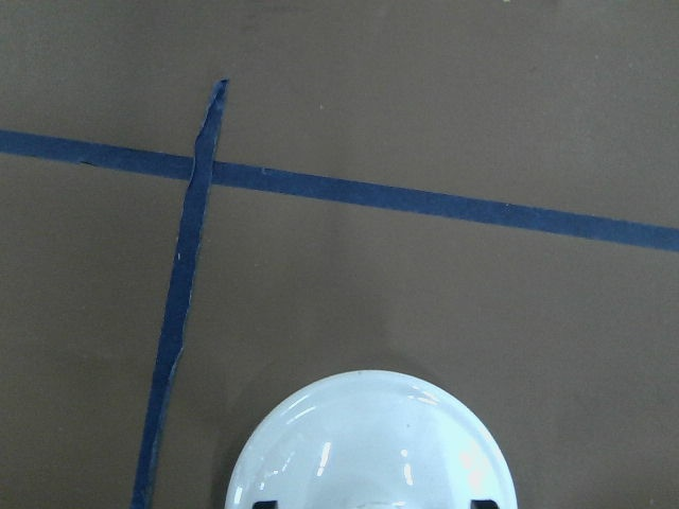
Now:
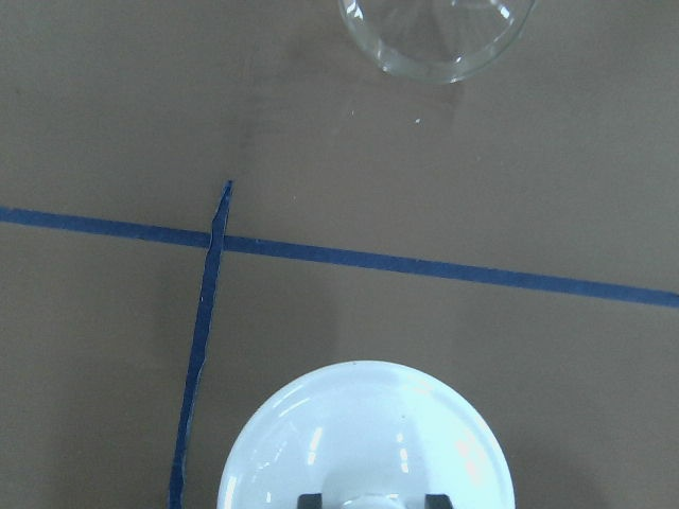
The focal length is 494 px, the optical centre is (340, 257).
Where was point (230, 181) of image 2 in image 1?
[224, 81]
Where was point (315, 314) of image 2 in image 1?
[350, 283]
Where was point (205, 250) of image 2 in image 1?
[184, 183]
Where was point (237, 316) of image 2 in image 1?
[231, 283]
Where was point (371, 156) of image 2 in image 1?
[437, 49]
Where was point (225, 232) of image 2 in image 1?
[215, 157]
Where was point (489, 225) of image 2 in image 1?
[612, 155]
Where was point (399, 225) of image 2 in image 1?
[477, 152]
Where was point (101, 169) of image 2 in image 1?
[31, 59]
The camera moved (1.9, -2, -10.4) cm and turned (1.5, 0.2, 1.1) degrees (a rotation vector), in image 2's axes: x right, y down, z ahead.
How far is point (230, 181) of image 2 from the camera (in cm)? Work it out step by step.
In image 1: (224, 81)
Lens distortion: small
With the camera's turn undone = (224, 81) rotated by (-1.5, -0.2, -1.1) degrees = (220, 98)
Parallax in y = 98 - 181 = -83 px
Pixels from centre = 98 - 257 = -159 px
Depth = (focal length · move down - pixels from centre · move ahead) / parallax = (494 · (-2) - (-159) · (-10.4)) / (-83) = (-988 - 1653.6) / (-83) = -2641.6 / (-83) = 31.8 cm
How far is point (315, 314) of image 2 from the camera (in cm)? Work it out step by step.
In image 1: (350, 283)
Lens distortion: small
With the camera's turn undone = (350, 283) rotated by (-1.5, -0.2, -1.1) degrees = (349, 296)
Parallax in x = 349 - 315 = 34 px
Pixels from centre = 349 - 340 = 9 px
Depth = (focal length · move right - pixels from centre · move ahead) / parallax = (494 · 1.9 - 9 · (-10.4)) / 34 = (938.6 - (-93.6)) / 34 = 1032.2 / 34 = 30.4 cm
